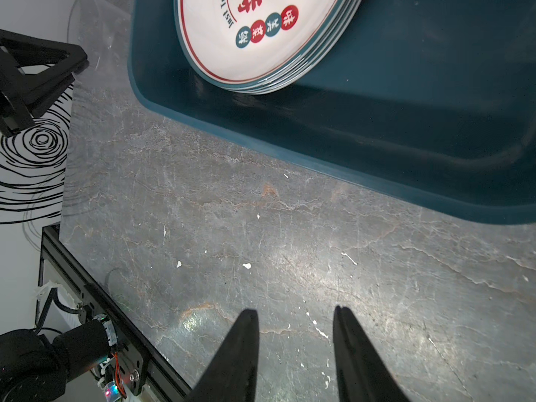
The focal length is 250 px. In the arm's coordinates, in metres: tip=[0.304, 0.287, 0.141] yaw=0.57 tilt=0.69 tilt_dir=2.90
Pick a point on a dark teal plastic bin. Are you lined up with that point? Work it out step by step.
Dark teal plastic bin: pixel (479, 103)
Where the gripper would land if it went straight down: (368, 244)
Error right in the image ≈ 0.075 m
Error up in the image ≈ 0.098 m
Image right, in the arm's axes = (cos(yaw), sin(yaw)) = (cos(0.57), sin(0.57)) = (0.842, 0.540)
Image up, in the arm's axes = (-sin(yaw), cos(yaw)) = (-0.540, 0.842)
Move = error right × image right + error up × image up = 0.075 × (0.842, 0.540) + 0.098 × (-0.540, 0.842) = (0.010, 0.123) m
Goal = tip + move = (0.304, 0.287) + (0.010, 0.123) = (0.314, 0.410) m
Length of the move = √(0.010² + 0.123²) = 0.123 m
Lined up (within 0.02 m)? 0.123 ≥ 0.02, so no
